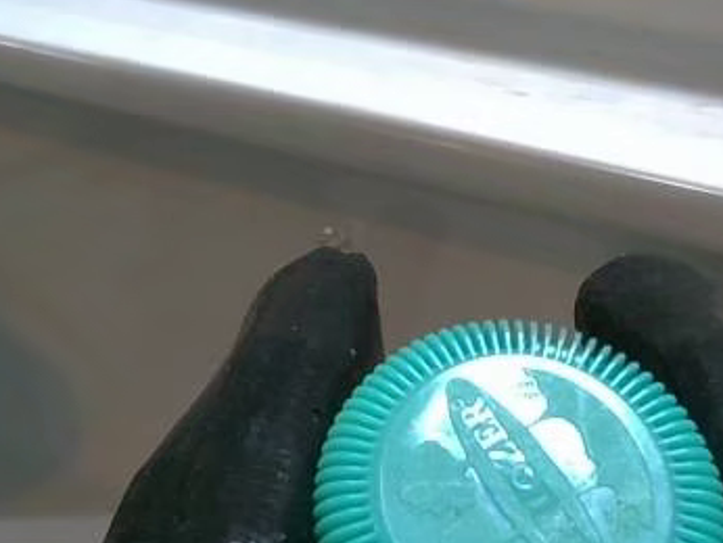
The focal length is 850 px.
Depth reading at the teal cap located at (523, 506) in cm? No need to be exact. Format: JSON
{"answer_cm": 6}
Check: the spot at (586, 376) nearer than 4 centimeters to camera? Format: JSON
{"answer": false}
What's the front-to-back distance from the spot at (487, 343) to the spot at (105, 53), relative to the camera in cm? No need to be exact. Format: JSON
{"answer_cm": 9}
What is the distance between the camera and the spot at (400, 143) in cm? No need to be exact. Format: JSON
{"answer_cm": 14}
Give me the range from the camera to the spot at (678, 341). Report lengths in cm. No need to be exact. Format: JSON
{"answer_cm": 8}
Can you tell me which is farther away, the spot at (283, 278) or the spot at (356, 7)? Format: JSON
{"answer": "spot at (356, 7)"}
